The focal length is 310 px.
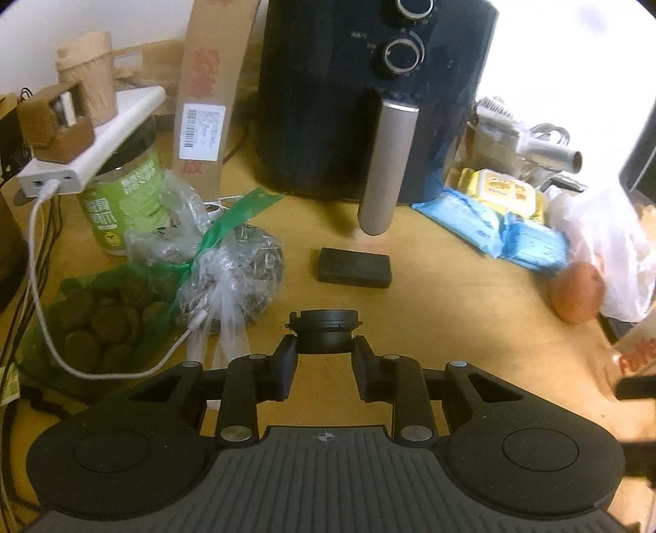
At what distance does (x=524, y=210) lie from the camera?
371mm

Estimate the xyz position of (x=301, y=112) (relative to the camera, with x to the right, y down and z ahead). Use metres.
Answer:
(-0.022, -0.159, 0.270)

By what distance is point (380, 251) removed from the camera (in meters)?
0.323

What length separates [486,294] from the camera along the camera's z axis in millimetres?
308

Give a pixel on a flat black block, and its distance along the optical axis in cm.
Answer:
(355, 267), 28.5 cm

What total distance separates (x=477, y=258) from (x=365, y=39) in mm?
276

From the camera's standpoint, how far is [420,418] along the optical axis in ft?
0.215

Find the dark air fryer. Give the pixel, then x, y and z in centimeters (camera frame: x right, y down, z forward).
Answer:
(369,99), at (4.2, -16.3, 24.9)

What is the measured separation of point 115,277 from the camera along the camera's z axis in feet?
0.679

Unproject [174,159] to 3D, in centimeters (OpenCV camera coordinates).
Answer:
(-15.0, -11.4, 26.3)

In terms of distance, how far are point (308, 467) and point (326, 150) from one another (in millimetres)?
300

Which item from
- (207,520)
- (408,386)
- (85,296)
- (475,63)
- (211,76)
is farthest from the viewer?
(475,63)

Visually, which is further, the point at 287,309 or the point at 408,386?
the point at 287,309

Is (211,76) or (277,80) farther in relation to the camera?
(277,80)

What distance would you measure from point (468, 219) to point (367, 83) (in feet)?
0.705

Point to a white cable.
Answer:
[124, 376]

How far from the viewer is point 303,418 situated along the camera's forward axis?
0.205m

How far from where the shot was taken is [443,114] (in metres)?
0.274

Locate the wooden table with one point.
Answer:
(451, 312)

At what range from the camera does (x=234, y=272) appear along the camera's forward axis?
0.244 metres

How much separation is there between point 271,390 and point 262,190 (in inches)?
10.06

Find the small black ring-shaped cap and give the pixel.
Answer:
(325,332)
